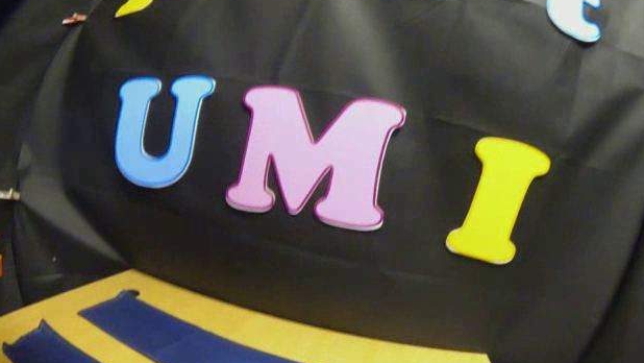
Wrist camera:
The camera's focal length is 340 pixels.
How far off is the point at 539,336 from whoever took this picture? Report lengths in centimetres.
58 centimetres
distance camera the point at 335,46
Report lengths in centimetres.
73 centimetres
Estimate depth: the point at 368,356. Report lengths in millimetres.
644 millimetres
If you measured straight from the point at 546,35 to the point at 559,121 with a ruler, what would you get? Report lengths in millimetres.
250 millimetres
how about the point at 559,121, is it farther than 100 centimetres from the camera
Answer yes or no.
no
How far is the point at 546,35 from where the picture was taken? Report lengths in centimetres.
59 centimetres
